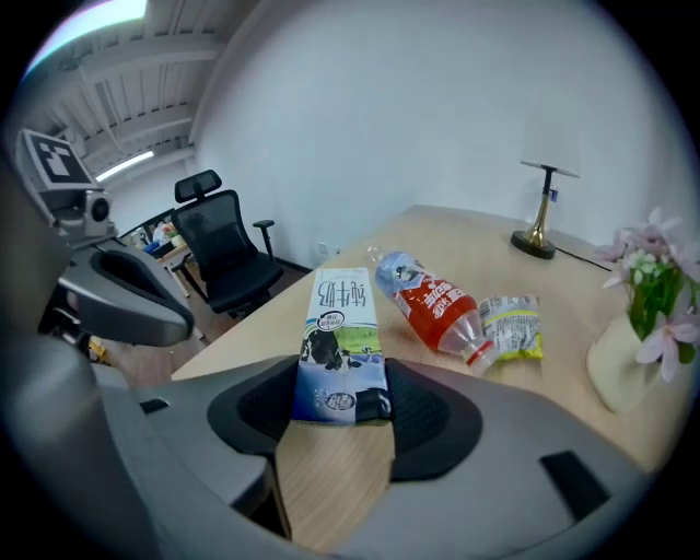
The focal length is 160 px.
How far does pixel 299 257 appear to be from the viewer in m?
1.731

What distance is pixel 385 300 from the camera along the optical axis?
0.764 ft

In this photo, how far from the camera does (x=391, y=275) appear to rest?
19.7cm

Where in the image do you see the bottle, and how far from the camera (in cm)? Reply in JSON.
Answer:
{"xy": [434, 302], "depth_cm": 13.9}

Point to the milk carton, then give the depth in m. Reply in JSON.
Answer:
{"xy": [341, 323], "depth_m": 0.103}

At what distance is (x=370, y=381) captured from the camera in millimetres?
80

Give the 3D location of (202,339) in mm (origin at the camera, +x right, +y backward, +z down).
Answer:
(-1310, -1175, 570)

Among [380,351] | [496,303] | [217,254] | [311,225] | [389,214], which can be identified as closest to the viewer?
[380,351]

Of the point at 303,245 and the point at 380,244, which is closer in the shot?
the point at 380,244

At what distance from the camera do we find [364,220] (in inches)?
40.00

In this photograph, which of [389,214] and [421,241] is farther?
[389,214]

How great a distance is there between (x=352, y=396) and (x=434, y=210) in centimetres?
75.8

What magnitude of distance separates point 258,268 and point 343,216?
70.0 centimetres

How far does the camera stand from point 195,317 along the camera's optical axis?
1.428 metres

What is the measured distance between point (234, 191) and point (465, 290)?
58.22 inches

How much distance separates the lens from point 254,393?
0.052 meters

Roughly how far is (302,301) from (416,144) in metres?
0.836

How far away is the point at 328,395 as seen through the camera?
7.5 cm

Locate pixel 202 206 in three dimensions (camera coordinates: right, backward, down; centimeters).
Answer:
(-103.6, -91.5, -51.4)
